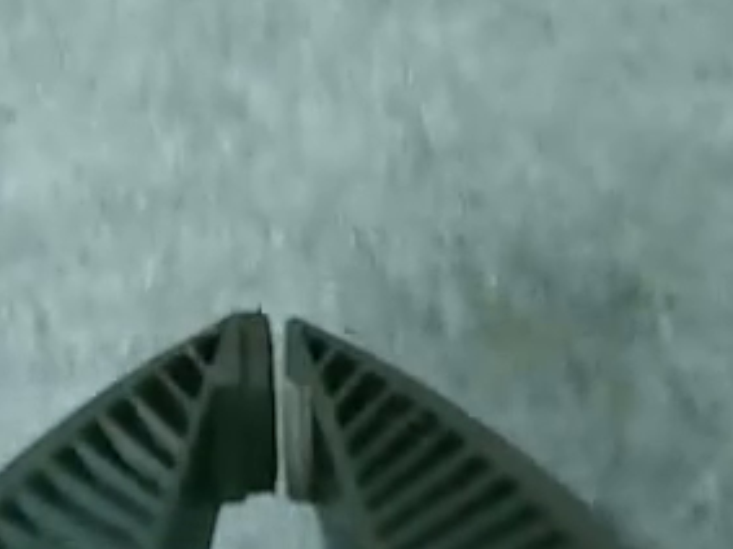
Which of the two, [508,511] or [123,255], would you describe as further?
[123,255]

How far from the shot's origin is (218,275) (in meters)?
0.272

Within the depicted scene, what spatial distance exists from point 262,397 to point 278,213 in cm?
15.5

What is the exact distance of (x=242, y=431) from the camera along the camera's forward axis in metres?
0.124

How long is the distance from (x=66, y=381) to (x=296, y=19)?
108mm

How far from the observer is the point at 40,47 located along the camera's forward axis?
0.297 m

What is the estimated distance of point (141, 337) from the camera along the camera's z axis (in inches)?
10.50

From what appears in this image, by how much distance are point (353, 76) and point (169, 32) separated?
0.164ft

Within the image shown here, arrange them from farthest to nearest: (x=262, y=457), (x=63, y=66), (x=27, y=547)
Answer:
(x=63, y=66), (x=262, y=457), (x=27, y=547)

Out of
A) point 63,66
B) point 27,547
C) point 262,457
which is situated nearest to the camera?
point 27,547

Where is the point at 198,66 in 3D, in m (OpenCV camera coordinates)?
(-0.043, -0.053, 0.293)

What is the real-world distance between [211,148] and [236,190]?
0.013 metres

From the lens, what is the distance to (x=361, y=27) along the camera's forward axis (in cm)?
29.5

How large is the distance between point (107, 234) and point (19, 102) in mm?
45

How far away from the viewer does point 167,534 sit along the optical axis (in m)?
0.100

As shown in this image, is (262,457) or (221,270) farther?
(221,270)

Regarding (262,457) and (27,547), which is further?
(262,457)

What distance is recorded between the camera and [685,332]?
0.863ft

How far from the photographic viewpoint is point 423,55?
29.2cm

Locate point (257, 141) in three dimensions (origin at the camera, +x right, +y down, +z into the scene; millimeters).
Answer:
(-27, -33, 285)

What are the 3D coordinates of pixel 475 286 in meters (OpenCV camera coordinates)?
(0.025, 0.003, 0.268)

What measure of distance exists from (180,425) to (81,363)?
0.508 feet

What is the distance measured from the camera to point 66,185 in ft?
0.925
